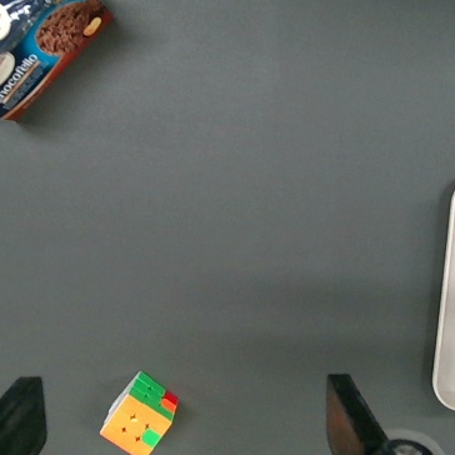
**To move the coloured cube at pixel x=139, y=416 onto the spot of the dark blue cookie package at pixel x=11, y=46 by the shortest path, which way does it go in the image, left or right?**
left

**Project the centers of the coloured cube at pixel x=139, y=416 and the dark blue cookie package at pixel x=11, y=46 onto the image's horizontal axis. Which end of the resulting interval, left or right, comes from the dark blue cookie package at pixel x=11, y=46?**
left

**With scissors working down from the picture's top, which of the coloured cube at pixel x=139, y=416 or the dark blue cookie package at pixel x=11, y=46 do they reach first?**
the dark blue cookie package

